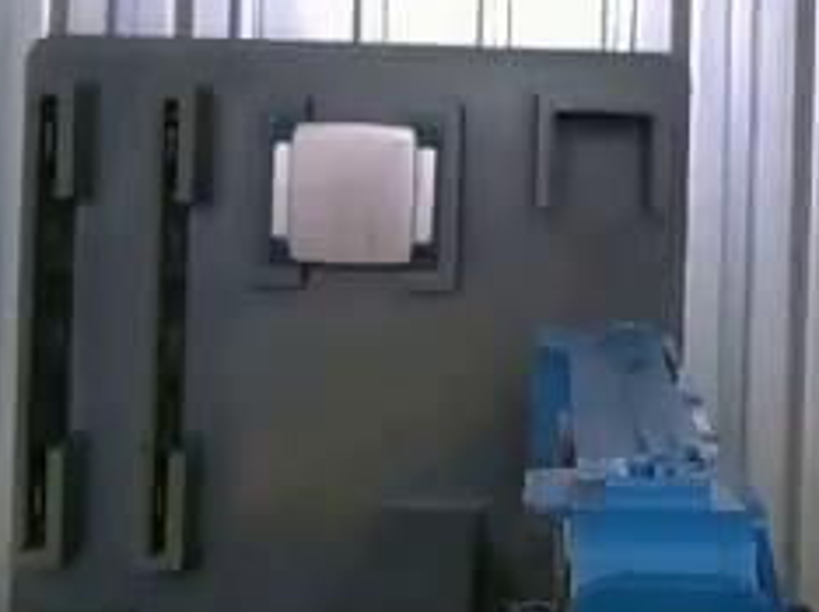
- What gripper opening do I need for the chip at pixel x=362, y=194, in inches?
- I'd put it at 2 in.
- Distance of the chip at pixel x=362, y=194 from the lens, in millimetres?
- 412 mm.
